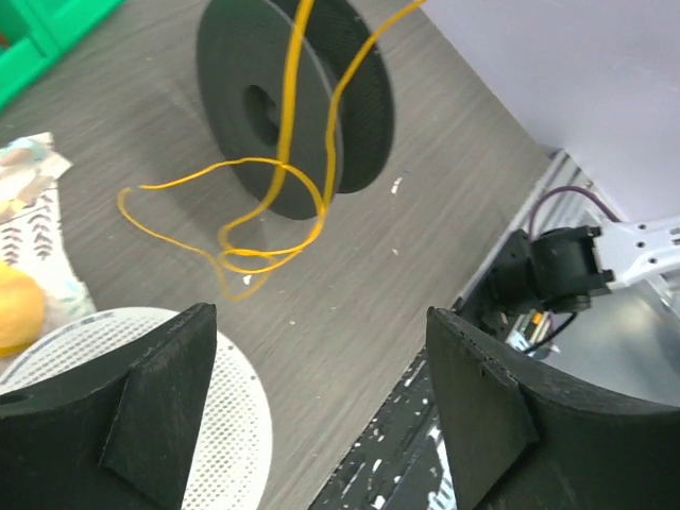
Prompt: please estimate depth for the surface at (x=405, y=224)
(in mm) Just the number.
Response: 572

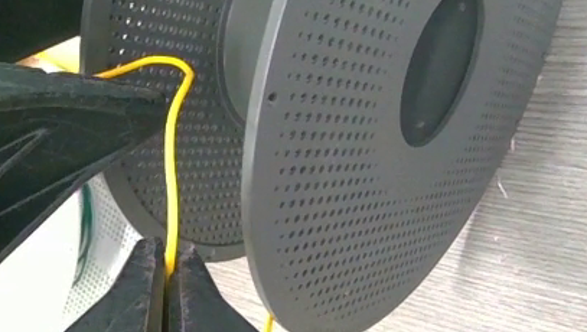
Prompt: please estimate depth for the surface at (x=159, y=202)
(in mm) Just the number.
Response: 217

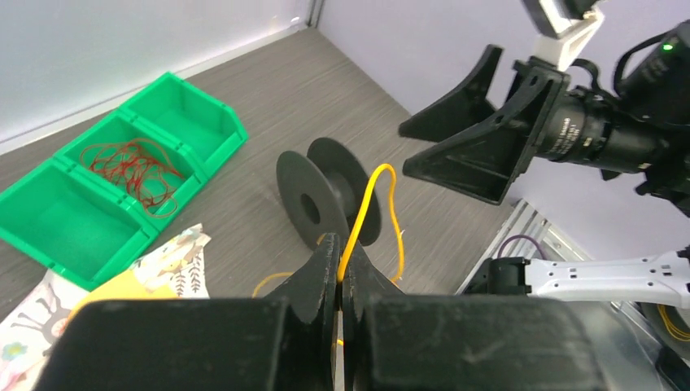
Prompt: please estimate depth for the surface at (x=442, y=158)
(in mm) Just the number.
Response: 272

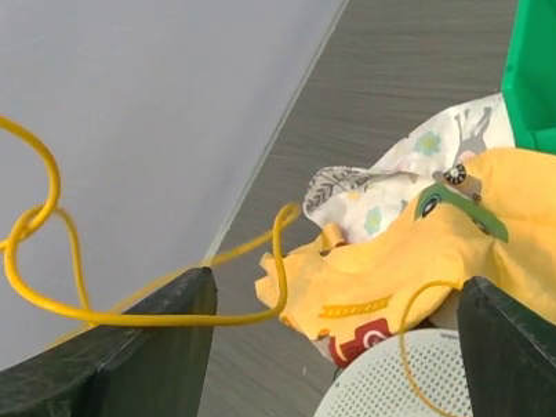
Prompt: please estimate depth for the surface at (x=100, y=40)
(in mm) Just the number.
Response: 696

